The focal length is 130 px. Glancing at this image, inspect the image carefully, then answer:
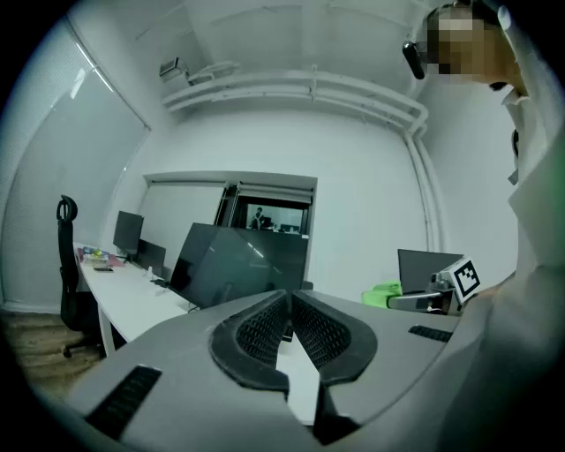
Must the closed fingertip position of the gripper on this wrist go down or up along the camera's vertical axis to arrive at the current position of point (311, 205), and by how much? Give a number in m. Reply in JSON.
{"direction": "up", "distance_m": 0.234}

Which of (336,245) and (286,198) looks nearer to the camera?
(336,245)

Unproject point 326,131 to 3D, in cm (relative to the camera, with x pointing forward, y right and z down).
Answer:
(118.2, 40.3, -95.6)

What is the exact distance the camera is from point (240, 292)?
0.436m

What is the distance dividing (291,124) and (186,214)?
56.64 inches

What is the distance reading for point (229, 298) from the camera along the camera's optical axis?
1.410 ft

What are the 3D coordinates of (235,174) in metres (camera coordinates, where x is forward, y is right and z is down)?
(1.112, -0.463, -0.453)

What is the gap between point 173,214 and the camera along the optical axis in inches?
45.34

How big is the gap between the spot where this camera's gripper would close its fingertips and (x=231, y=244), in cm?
49.0

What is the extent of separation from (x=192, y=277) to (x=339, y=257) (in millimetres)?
844

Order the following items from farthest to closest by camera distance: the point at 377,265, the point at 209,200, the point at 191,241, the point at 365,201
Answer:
the point at 209,200 → the point at 365,201 → the point at 377,265 → the point at 191,241

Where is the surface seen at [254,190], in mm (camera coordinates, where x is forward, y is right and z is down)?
(1223, -305, -328)

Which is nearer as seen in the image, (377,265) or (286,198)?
(377,265)

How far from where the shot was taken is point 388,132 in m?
1.193

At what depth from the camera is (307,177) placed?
3.410 ft

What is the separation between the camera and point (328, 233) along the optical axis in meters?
0.894

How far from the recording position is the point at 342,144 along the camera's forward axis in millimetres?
1128

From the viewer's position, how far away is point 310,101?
129.5cm

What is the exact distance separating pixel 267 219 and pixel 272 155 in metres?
0.592

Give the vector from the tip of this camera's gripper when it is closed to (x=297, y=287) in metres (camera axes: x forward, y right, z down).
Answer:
(0.303, 0.028, 0.152)

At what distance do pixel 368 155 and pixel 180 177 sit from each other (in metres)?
1.992

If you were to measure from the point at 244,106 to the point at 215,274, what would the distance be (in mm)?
2036

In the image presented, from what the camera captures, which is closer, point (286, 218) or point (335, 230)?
point (335, 230)

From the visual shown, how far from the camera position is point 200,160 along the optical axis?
1138mm

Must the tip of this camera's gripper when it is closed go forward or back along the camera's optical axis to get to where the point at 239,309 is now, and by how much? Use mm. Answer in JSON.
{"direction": "back", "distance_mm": 35}

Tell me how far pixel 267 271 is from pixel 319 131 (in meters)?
1.401

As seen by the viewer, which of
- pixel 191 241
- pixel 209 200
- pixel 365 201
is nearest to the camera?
pixel 191 241
